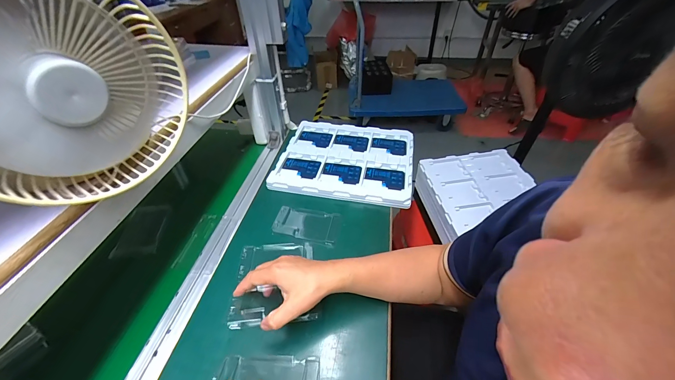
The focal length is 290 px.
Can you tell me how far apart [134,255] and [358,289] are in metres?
0.406

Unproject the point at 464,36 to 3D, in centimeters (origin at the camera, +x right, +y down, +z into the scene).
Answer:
(98.8, -119.3, 222.3)

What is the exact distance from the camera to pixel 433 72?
2.254 m

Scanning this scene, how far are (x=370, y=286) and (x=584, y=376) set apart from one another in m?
0.347

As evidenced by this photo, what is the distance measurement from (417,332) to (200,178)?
0.787 metres

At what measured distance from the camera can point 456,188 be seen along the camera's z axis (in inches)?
31.30

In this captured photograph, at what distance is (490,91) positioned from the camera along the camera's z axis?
2.090m

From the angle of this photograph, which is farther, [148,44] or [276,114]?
[276,114]

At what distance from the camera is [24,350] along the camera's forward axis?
15.44 inches

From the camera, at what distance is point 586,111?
714mm

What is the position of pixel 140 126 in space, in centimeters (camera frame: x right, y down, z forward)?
(-23.2, -7.4, 33.6)

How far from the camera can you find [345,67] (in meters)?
2.571

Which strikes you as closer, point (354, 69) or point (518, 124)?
point (518, 124)

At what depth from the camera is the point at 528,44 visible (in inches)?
62.78

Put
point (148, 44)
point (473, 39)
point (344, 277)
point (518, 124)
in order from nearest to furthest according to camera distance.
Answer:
point (148, 44)
point (344, 277)
point (518, 124)
point (473, 39)

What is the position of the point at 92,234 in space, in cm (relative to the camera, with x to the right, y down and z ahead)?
(-27.2, 4.9, 31.8)

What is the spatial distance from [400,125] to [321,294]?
1.886 metres

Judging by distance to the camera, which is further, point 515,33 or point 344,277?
point 515,33

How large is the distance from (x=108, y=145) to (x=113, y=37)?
110 millimetres

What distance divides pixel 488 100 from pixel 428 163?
1.527 metres

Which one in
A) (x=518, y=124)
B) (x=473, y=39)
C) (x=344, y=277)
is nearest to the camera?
(x=344, y=277)

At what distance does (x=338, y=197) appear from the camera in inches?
24.30

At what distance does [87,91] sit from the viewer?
25.2cm
